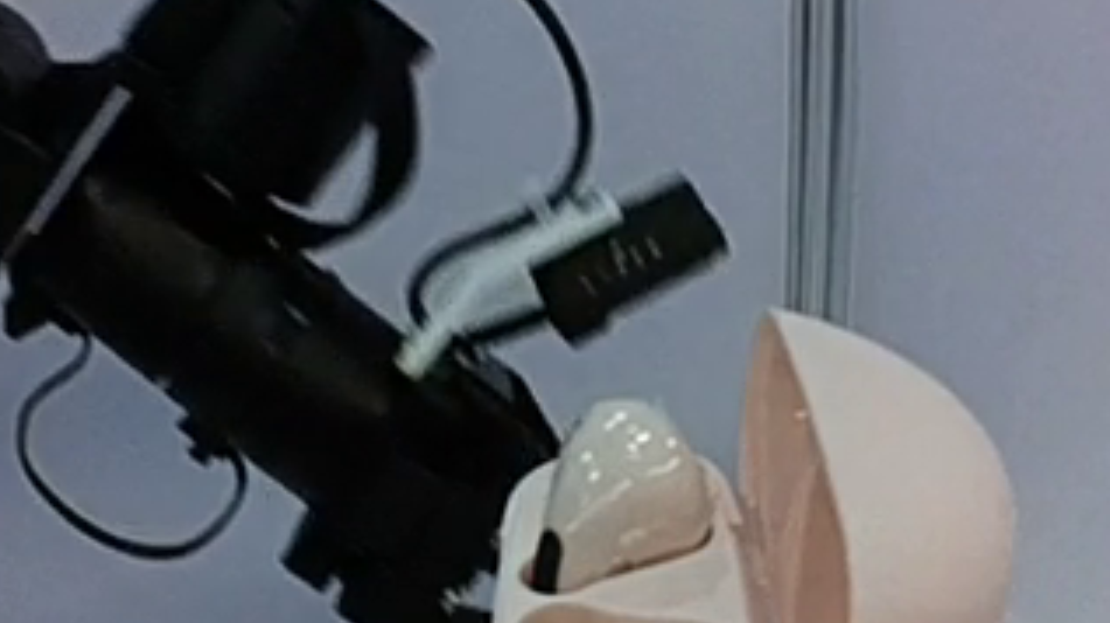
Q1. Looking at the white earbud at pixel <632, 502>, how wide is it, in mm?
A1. 12mm.

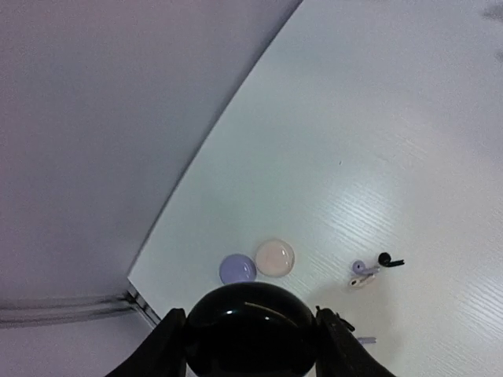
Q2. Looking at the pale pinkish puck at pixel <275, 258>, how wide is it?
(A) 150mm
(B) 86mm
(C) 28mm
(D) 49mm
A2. (D)

